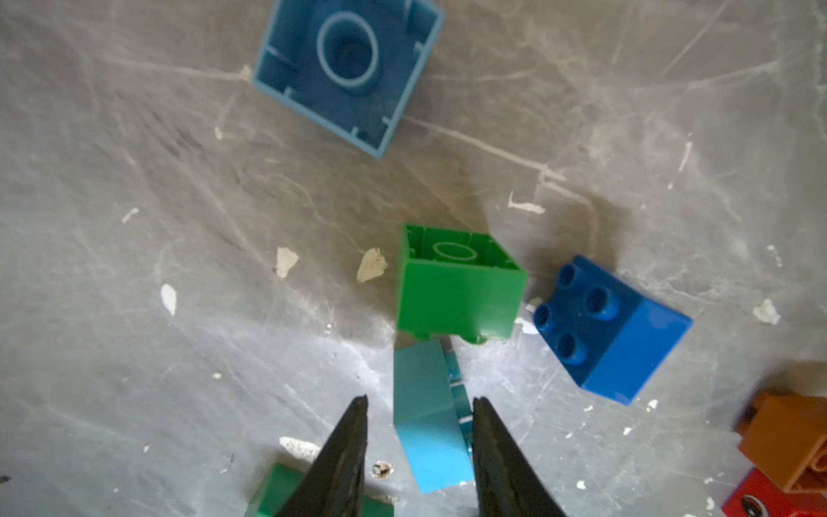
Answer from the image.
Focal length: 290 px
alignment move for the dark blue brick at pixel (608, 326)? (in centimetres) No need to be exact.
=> Right by 6 cm, then up by 3 cm
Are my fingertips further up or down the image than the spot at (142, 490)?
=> Up
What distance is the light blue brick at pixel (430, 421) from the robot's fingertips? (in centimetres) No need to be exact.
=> About 1 cm
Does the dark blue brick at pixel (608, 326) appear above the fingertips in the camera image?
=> Yes
